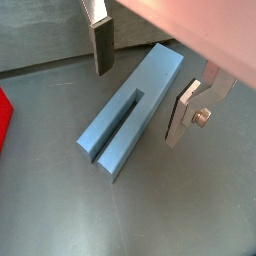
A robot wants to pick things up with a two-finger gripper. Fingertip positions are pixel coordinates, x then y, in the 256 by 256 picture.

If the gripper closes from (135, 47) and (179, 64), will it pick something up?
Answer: No

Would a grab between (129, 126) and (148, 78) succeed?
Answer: No

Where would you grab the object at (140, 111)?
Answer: [[117, 86], [164, 118]]

